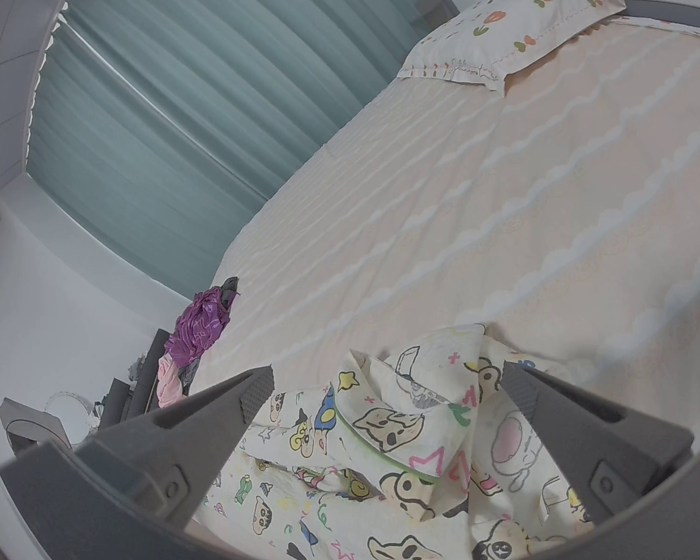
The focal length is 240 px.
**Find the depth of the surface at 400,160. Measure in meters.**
0.408 m

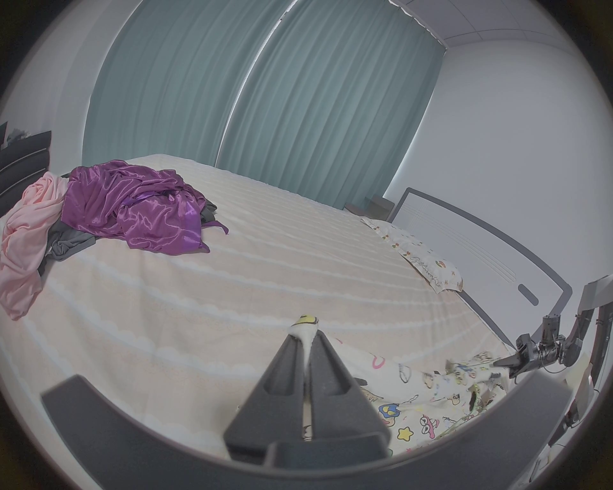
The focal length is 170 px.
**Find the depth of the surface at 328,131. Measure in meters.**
1.234 m

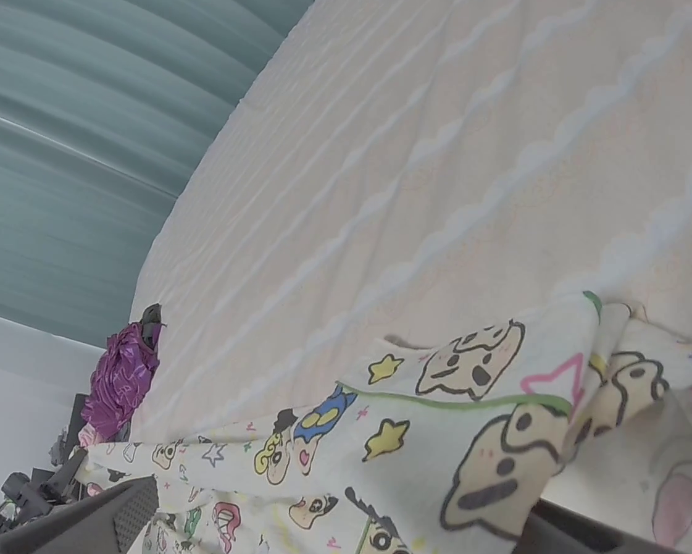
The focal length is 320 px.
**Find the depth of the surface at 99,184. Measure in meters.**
1.349 m

